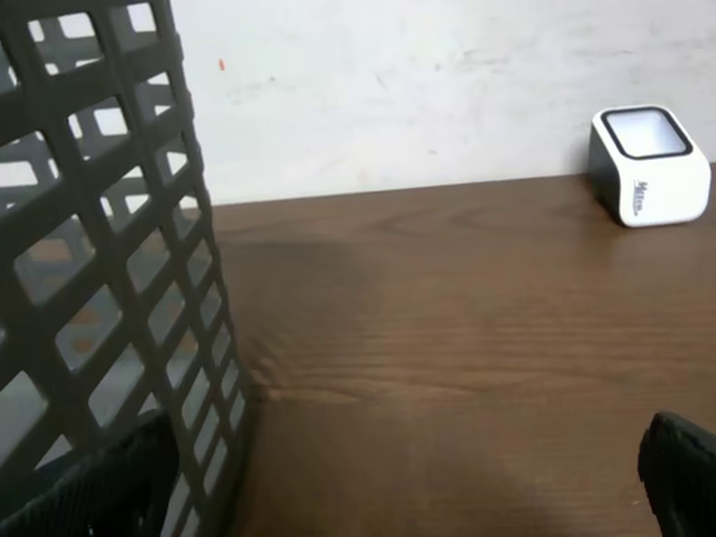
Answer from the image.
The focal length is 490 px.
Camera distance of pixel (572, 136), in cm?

The camera is 55.2 cm from pixel (572, 136).

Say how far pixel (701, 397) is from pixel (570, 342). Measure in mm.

About 87 mm.

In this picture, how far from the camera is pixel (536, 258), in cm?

That's 43.2 cm.

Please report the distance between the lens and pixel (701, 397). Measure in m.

It's about 0.280 m away.

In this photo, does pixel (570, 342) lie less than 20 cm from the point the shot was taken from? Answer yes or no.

No

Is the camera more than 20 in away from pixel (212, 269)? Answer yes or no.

No

